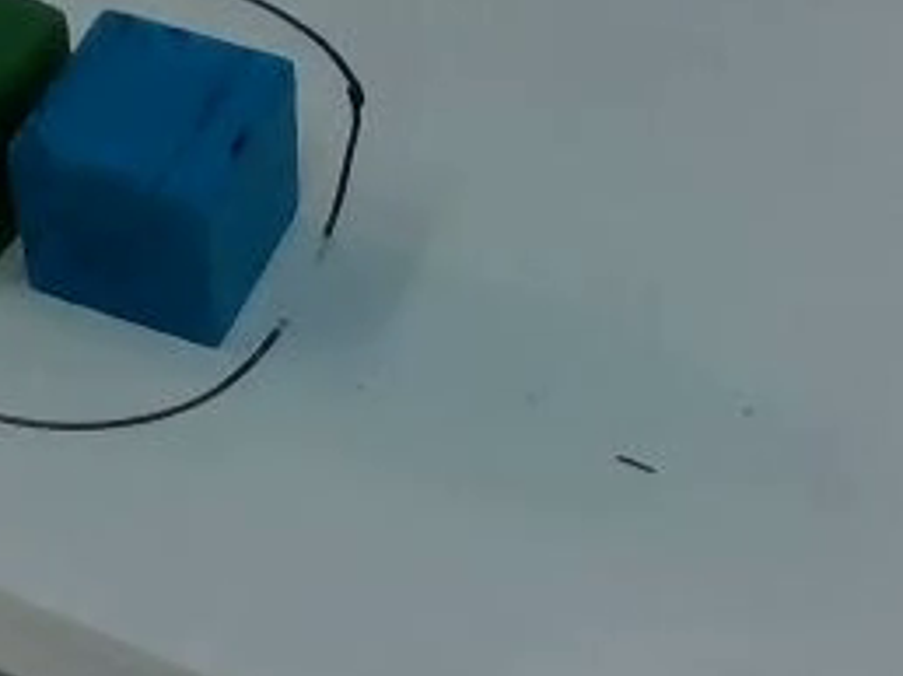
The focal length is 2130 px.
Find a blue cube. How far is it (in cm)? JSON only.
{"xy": [155, 162], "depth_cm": 46.0}
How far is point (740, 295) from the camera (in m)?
0.501
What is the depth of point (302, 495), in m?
0.465
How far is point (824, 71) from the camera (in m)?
0.550
